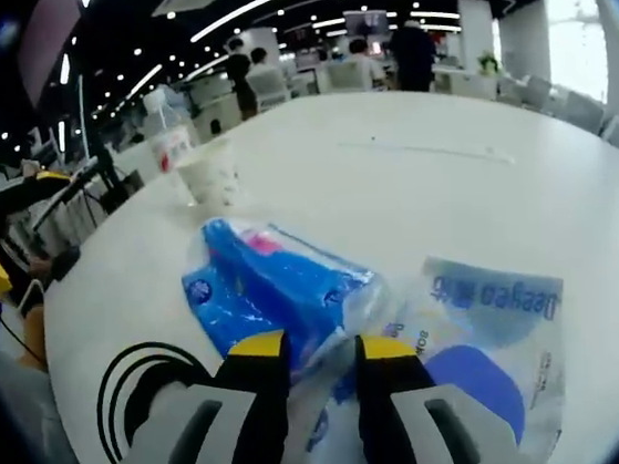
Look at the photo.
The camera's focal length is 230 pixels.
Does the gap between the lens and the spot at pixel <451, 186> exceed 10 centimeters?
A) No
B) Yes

B

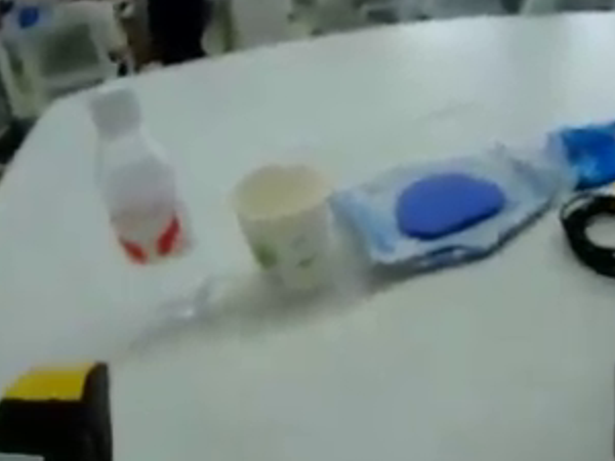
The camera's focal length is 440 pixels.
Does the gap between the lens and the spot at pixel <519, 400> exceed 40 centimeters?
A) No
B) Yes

A

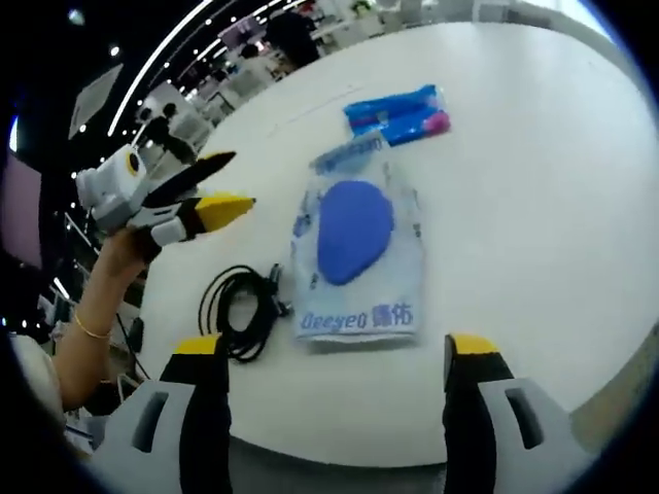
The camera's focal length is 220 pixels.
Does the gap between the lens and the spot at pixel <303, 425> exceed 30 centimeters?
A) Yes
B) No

B

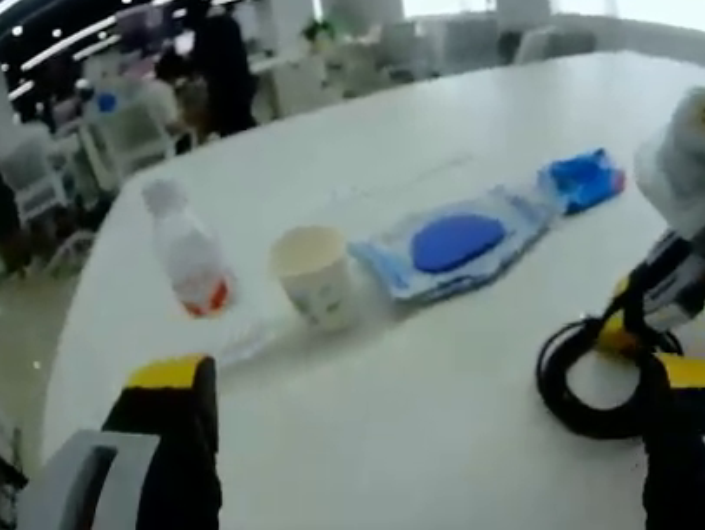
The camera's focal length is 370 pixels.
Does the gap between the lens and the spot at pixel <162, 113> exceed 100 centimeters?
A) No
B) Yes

B

